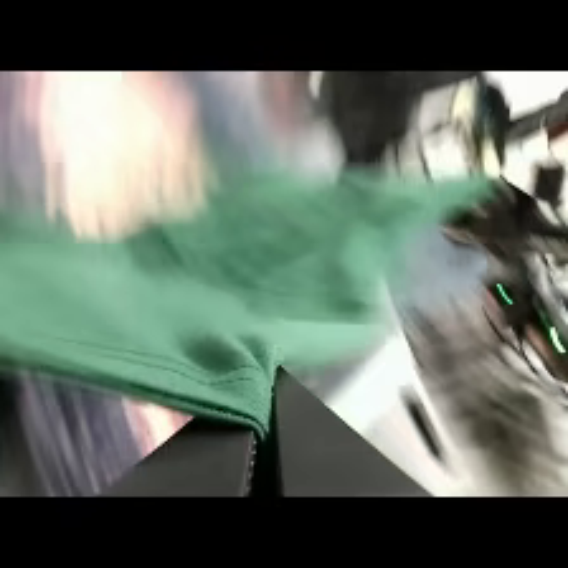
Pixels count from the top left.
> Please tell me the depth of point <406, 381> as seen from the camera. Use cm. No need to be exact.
113cm
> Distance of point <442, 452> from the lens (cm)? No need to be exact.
111cm
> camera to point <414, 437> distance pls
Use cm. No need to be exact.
106cm
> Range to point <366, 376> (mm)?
1018mm
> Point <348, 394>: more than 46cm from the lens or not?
yep
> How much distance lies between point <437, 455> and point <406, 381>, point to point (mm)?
140mm
